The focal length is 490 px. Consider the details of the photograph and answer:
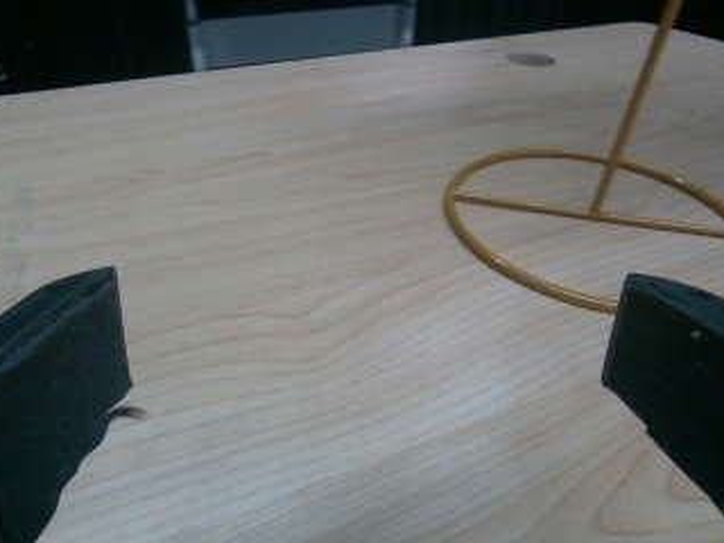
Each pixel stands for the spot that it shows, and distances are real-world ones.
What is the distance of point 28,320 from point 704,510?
0.188 meters

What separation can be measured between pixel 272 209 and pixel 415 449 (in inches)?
6.45

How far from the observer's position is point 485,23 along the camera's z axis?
2419mm

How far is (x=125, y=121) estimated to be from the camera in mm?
375

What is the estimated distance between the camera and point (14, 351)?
0.058 metres

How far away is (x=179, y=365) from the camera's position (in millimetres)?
188

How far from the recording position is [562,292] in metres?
0.228

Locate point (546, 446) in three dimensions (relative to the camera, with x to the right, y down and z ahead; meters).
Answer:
(0.062, 0.059, 0.170)

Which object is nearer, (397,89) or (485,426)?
(485,426)

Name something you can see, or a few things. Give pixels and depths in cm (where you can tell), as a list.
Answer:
- wire stand (607, 213)
- counter (292, 170): 31.7 cm

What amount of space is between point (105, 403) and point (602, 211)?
0.275 metres

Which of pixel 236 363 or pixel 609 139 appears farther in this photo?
pixel 609 139

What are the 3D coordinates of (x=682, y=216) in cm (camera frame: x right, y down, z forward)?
(17.8, -3.1, 29.0)

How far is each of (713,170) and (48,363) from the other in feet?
1.286

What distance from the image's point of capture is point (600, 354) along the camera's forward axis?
0.205 meters

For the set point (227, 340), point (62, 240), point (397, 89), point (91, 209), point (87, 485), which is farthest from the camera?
point (397, 89)

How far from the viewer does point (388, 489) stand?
6.10 inches

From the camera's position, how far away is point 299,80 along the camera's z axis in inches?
18.02
